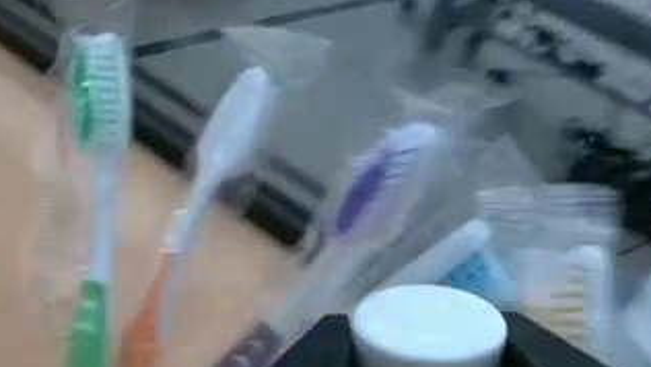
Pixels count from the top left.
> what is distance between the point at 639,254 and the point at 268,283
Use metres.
2.04 metres
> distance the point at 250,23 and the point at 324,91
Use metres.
0.60 metres
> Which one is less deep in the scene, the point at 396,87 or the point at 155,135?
the point at 155,135
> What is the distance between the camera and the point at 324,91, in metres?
2.30 metres
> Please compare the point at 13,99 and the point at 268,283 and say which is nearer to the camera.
the point at 268,283
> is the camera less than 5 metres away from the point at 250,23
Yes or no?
yes
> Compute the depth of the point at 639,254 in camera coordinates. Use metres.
2.10 metres
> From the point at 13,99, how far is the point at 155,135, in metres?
0.10 metres
